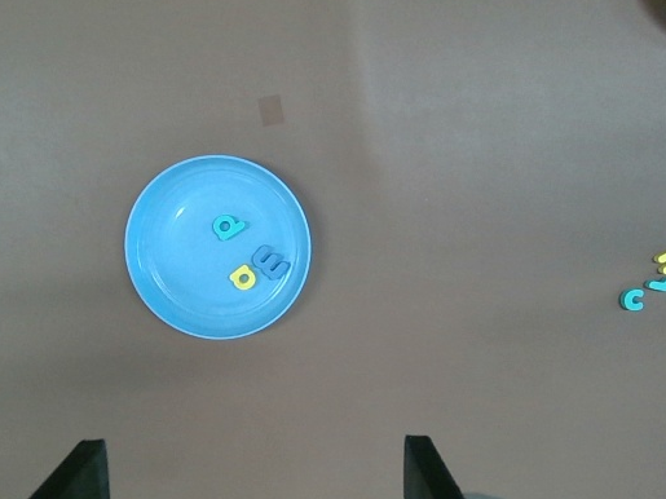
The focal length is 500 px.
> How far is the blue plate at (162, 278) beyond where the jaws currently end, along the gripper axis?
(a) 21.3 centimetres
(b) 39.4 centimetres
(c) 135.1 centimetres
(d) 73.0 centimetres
(b) 39.4 centimetres
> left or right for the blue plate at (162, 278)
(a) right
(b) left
(b) left
